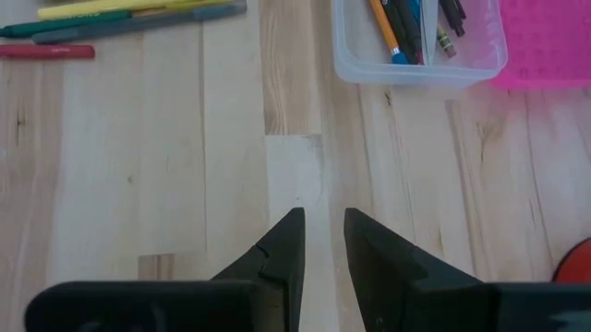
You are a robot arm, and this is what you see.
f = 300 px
Down or up — which way should the gripper shift in the frame to retreat from the red pen located at (21,51)?
Options: down | up
down
Compared with the dark green pen located at (23,30), is the gripper farther left?
Options: No | Yes
No
Spatially speaking, is the red pen located at (21,51) on the right-hand side of the gripper?
Options: No | Yes
No
Advancing 17 cm: do the gripper fingertips pass the red pen located at (21,51)?
Options: Yes | No
Yes
Quick one: down or up in the image to get the gripper clear of the dark green pen located at (23,30)?
Options: up | down
down
